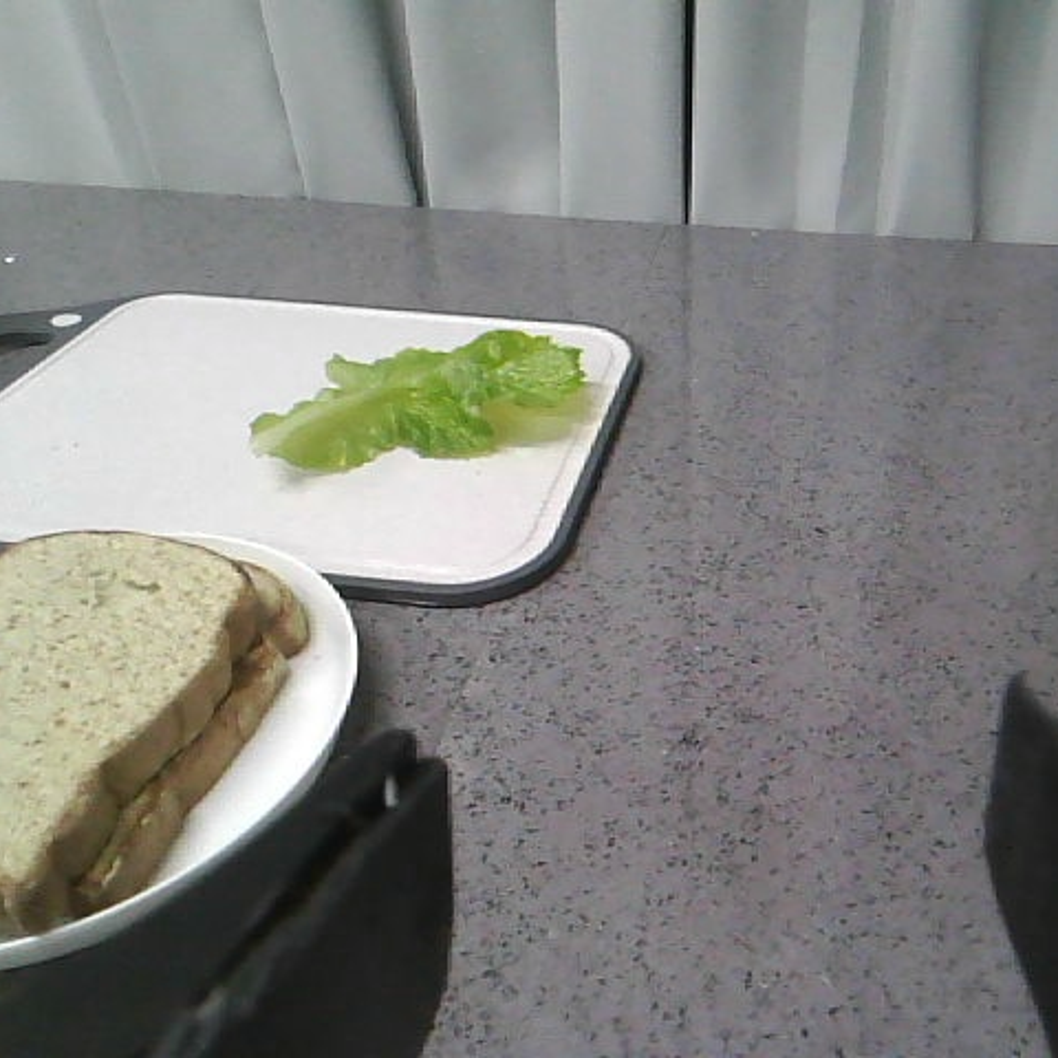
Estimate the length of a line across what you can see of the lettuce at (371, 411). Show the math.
True size: about 15.0 cm
Edges: (252, 430), (583, 378)
Size in the image = sqrt((583 - 252)^2 + (430 - 378)^2) = 335 px
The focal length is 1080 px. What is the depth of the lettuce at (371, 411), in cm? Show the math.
Distance = focal length * true size / size in the image = 1080 * 15.0 / 335 = 48.4 cm
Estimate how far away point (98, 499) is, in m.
0.471
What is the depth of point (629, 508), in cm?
48.2
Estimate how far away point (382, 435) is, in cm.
50.7
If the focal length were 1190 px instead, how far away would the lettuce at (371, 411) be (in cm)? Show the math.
Distance = focal length * true size / size in the image = 1190 * 15.0 / 335 = 53.3 cm
